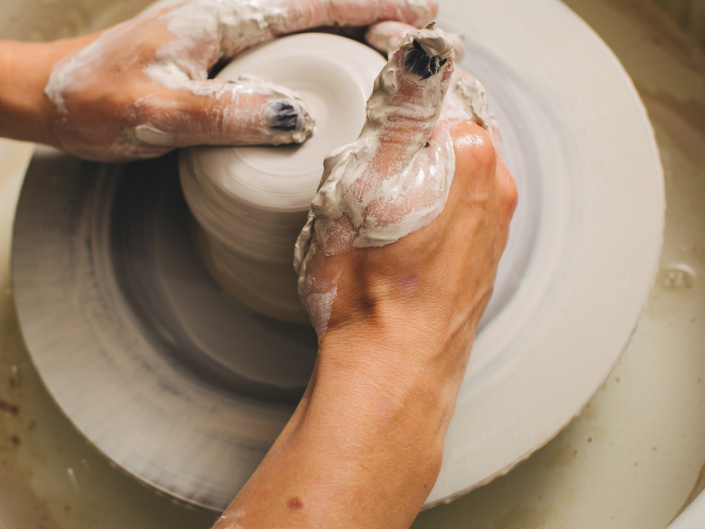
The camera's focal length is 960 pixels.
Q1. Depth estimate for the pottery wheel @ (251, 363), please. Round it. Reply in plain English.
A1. From the viewpoint of this photo, the pottery wheel @ (251, 363) is 43 centimetres away.

